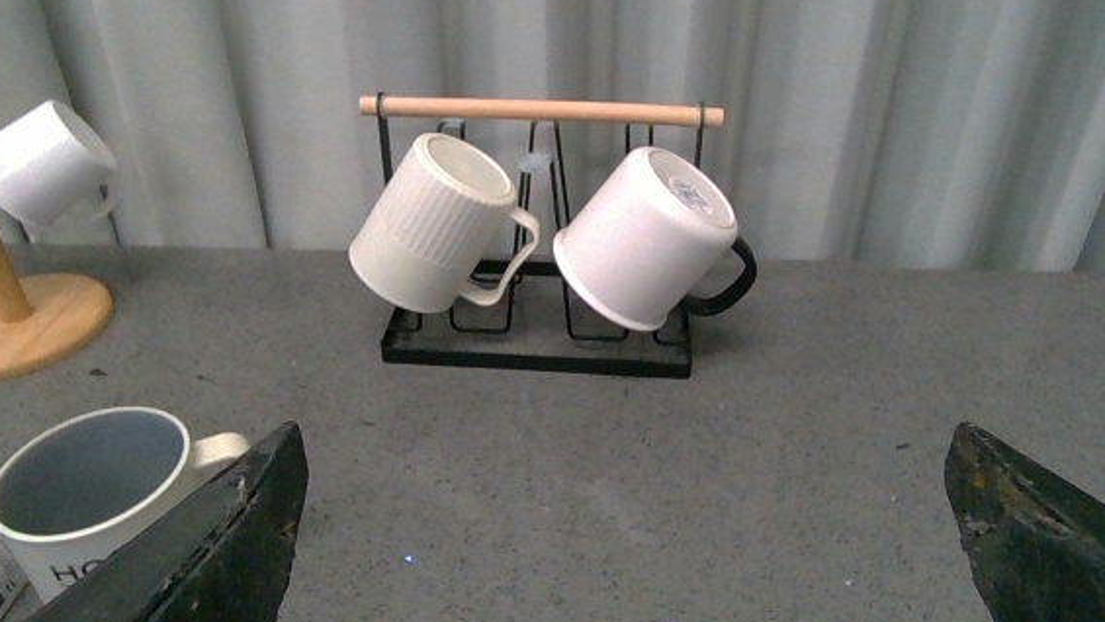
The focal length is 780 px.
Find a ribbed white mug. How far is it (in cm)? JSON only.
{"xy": [448, 200], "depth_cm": 48.3}
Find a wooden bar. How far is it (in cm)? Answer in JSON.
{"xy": [396, 106], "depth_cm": 54.7}
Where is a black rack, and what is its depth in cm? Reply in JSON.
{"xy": [538, 327], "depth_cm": 60.1}
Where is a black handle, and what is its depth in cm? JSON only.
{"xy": [699, 306], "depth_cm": 53.9}
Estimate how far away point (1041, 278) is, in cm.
68.3
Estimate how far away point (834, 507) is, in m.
0.452
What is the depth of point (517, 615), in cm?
39.2
